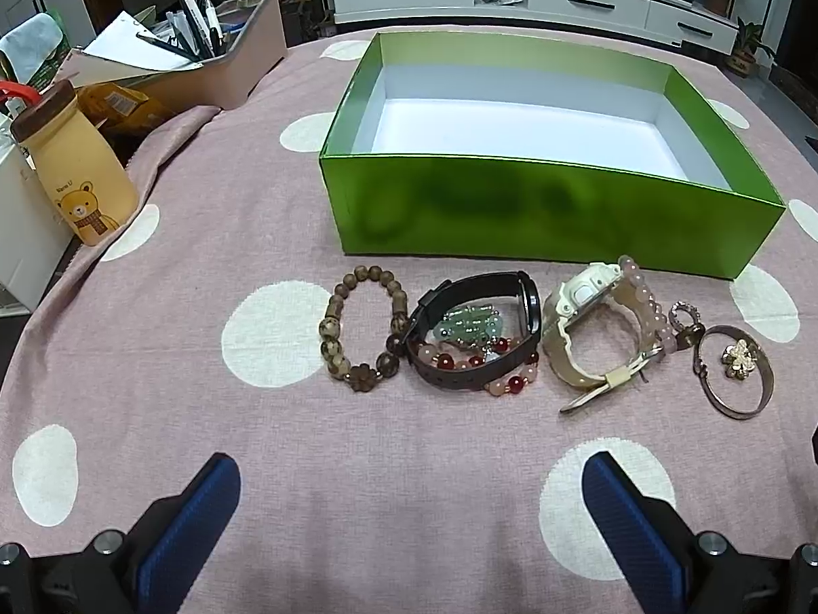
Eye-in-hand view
Width across the black watch at x=513, y=283, please.
Answer:
0.067 m
Estimate depth: the green box at x=464, y=142.
Answer:
0.305 m
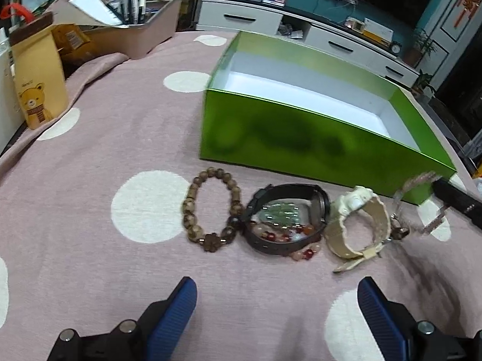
Estimate depth: the green box at x=287, y=107.
Answer:
0.162 m
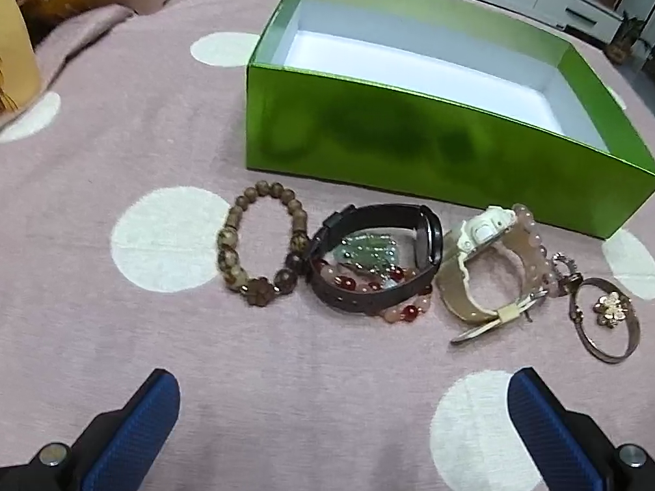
Estimate depth: the black watch at x=387, y=216.
Answer:
0.213 m
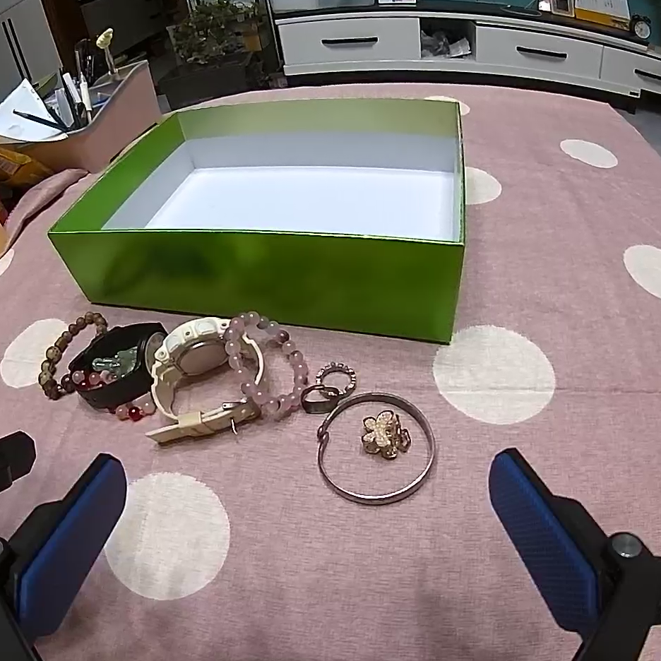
Estimate depth: the cream watch at x=192, y=348.
Answer:
0.230 m
